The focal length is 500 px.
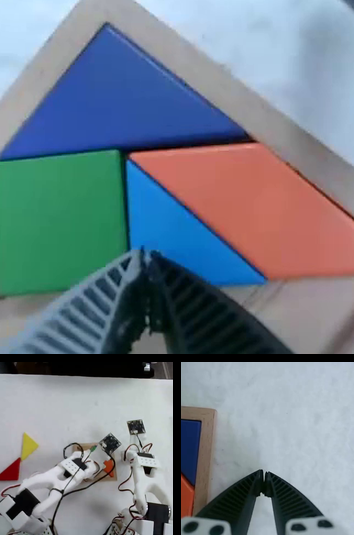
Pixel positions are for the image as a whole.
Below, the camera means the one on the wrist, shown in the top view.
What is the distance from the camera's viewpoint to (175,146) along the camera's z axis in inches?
5.03

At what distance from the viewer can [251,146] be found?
0.408 ft

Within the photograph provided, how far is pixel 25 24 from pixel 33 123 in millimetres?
33

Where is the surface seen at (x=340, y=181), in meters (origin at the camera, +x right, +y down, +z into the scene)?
(0.040, 0.001, 0.123)

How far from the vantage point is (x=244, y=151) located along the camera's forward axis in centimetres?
12.4

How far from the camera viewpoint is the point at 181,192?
12.5 centimetres

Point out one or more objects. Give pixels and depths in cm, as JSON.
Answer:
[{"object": "light blue triangle", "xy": [176, 235], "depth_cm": 12.3}, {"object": "dark blue triangle", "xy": [115, 92], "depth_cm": 13.0}, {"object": "green square", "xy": [58, 224], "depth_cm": 12.7}]

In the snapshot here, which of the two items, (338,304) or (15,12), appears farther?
(15,12)

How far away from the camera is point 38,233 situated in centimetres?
12.8

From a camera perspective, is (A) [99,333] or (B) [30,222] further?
(B) [30,222]

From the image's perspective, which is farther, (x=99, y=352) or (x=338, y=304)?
(x=338, y=304)

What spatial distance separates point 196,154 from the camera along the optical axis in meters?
0.125

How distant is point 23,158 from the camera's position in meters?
0.131

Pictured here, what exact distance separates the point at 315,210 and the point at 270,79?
38mm

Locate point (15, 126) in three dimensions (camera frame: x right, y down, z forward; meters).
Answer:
(-0.043, -0.014, 0.133)

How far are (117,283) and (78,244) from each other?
20 mm

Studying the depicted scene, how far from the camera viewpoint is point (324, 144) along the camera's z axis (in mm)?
124
